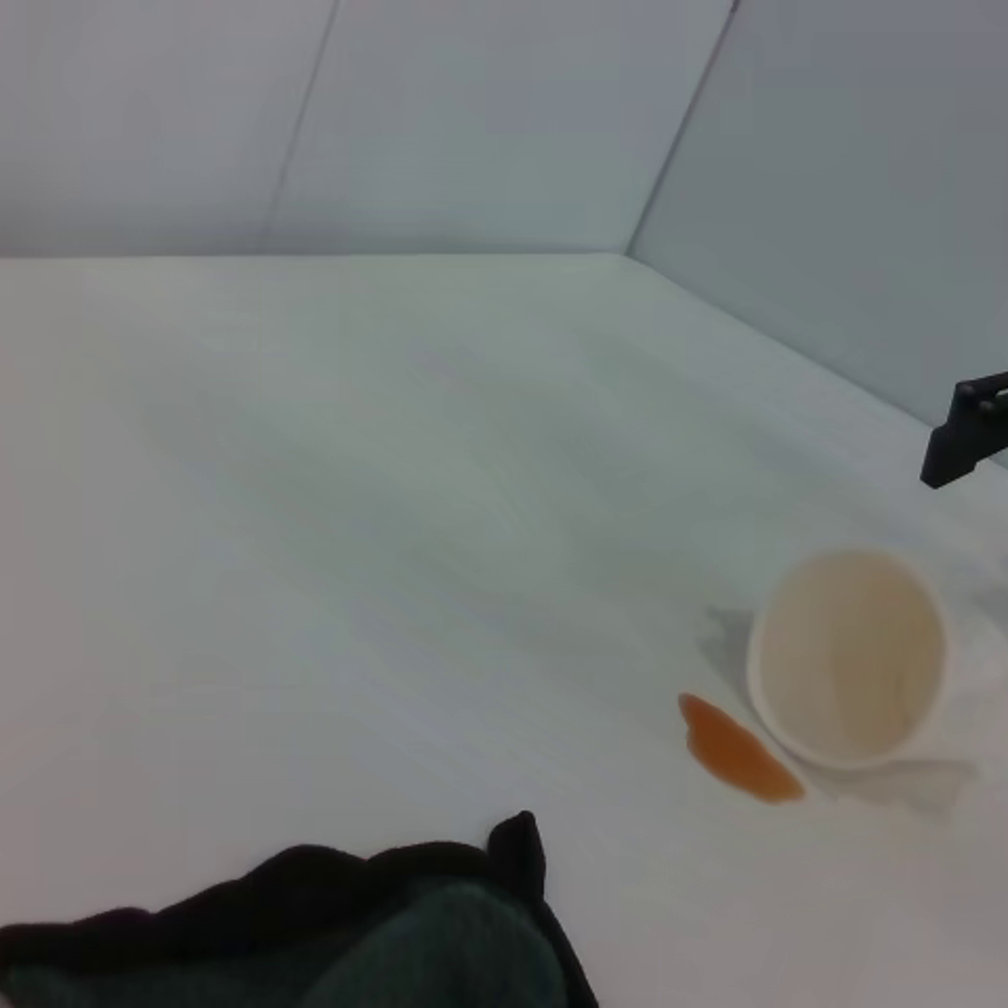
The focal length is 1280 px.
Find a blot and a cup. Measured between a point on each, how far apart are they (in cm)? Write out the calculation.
Blot: at (721, 744), depth ≈ 40.8 cm
Cup: at (874, 666), depth ≈ 41.6 cm
Gap across the image ≈ 5.6 cm
Depth gap = 41.6 - 40.8 = 0.8 cm
Straight-line distance = √(gap across the image² + depth gap²) = √(5.6² + 0.8²) = 5.7 cm
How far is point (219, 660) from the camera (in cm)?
33.9
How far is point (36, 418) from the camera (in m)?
0.407
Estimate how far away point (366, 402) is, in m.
0.525
